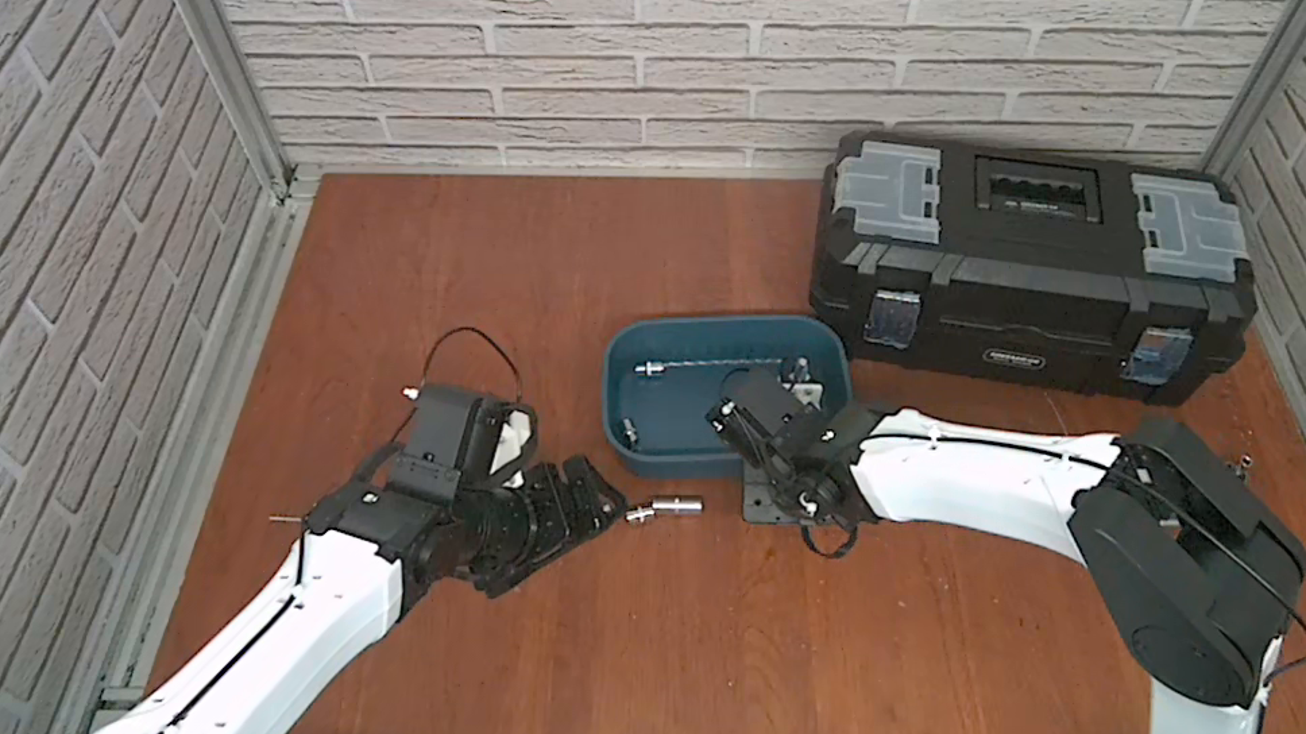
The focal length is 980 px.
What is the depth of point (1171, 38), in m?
1.118
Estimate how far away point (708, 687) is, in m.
0.844
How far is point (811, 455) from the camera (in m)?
0.690
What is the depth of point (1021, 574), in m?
0.912
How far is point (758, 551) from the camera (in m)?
0.923
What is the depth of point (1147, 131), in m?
1.219
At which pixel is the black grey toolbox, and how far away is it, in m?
(1140, 259), 0.918 m
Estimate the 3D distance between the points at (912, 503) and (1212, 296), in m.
0.442
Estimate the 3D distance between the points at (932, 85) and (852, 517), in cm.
64.5
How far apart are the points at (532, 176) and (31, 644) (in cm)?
69.7
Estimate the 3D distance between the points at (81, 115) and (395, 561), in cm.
56.9
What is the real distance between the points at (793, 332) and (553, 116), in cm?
42.4
